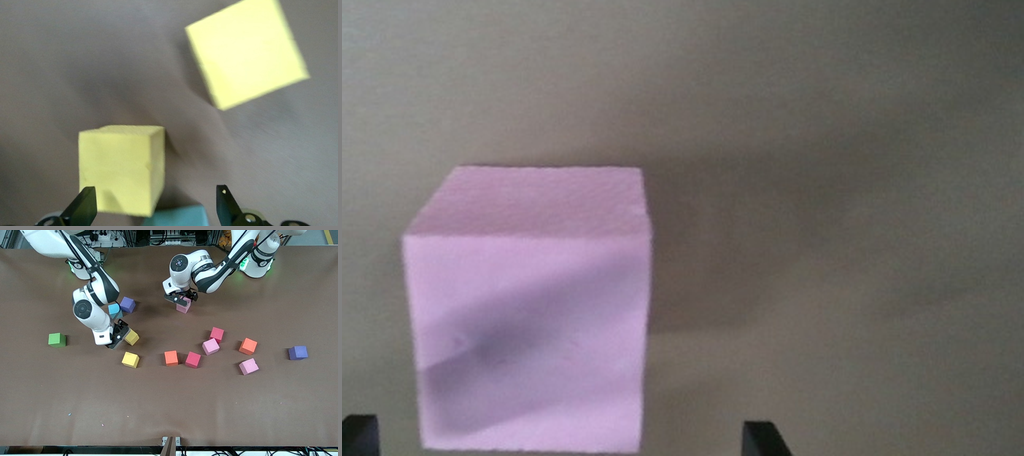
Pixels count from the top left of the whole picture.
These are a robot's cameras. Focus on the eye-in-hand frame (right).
The up/down offset of the pink block located at 533,308 from the tool axis, in the tool frame, is 42 mm up.
Measured sideways from the fingers, the position of the pink block located at 533,308 is 6 mm to the left.
Measured from the camera, the pink block located at 533,308 is 148 mm away.
